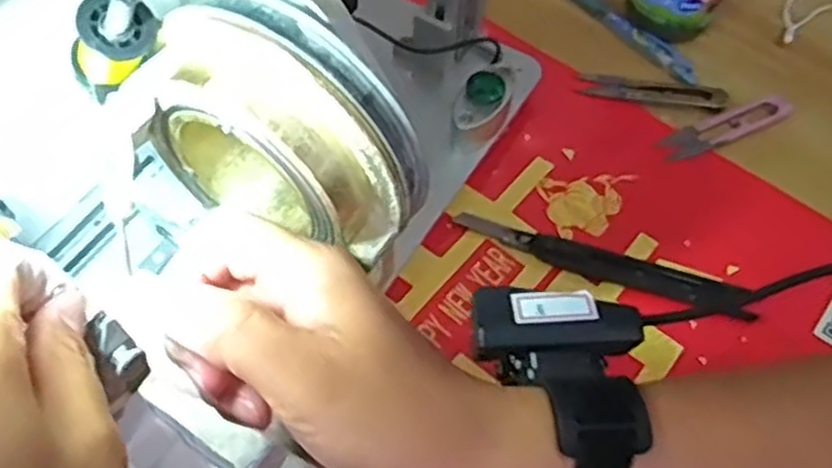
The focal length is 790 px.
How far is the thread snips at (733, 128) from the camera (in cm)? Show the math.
Edges: (668, 150), (790, 103)
Real size across the line of sight: about 8.6 cm
Apparent size = sqrt((790 - 668)^2 + (150 - 103)^2) = 131 px
Depth = focal length * real size / apparent size = 790 * 8.6 / 131 = 51.9 cm
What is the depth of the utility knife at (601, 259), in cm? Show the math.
Edges: (453, 222), (733, 301)
Real size across the line of sight: about 17.0 cm
Apparent size = sqrt((733 - 453)^2 + (301 - 222)^2) = 291 px
Depth = focal length * real size / apparent size = 790 * 17.0 / 291 = 46.2 cm
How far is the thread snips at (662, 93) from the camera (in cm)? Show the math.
Edges: (579, 80), (728, 97)
Real size across the line of sight: about 10.2 cm
Apparent size = sqrt((728 - 579)^2 + (97 - 80)^2) = 150 px
Depth = focal length * real size / apparent size = 790 * 10.2 / 150 = 53.7 cm
